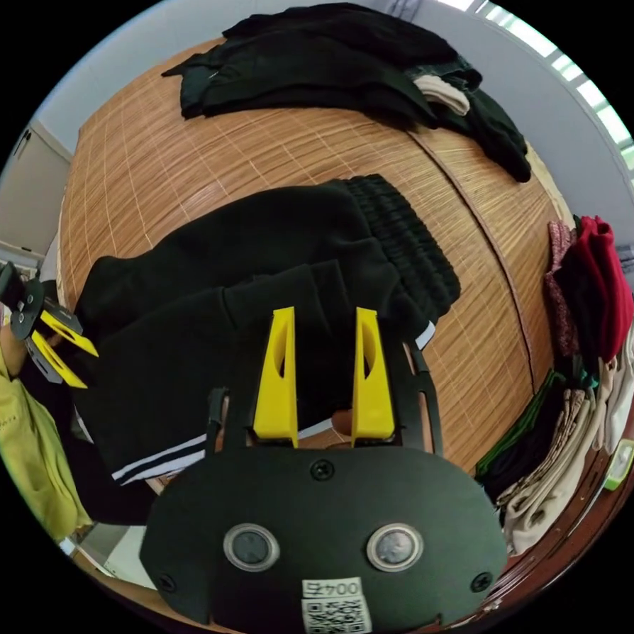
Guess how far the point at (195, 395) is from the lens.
Roughly 16.9 cm from the viewpoint.
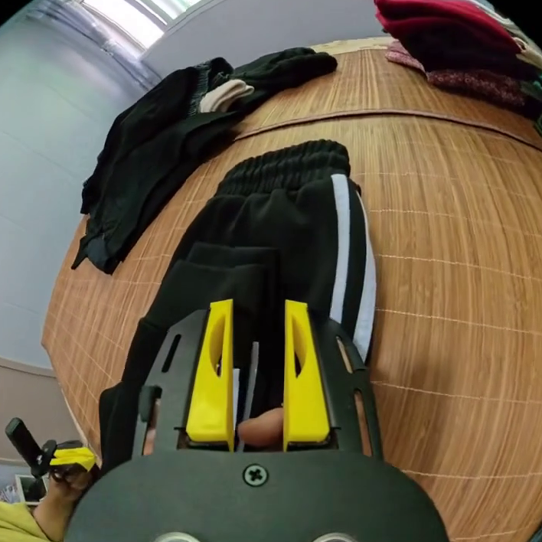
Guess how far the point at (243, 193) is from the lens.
Roughly 21.9 cm from the viewpoint.
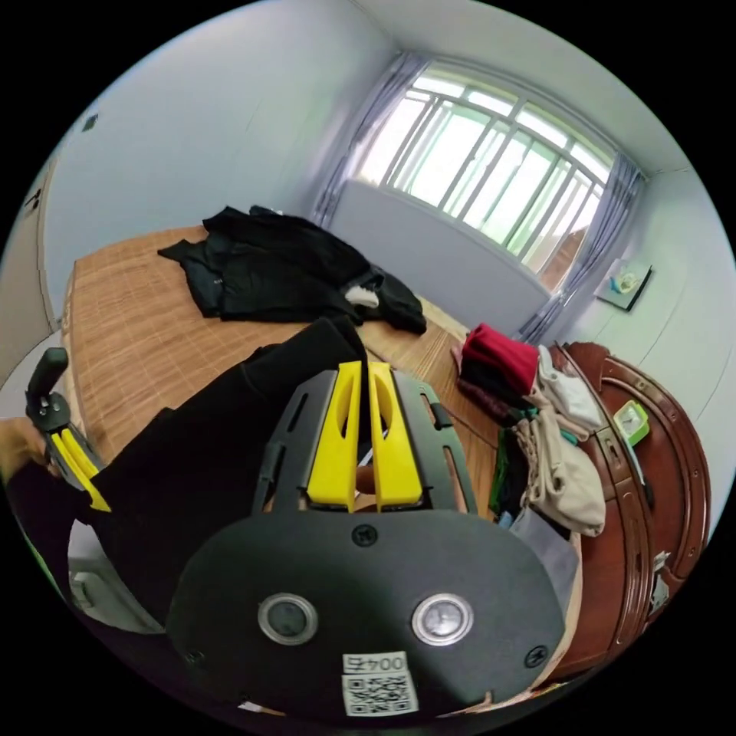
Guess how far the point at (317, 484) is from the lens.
Roughly 6.2 cm from the viewpoint.
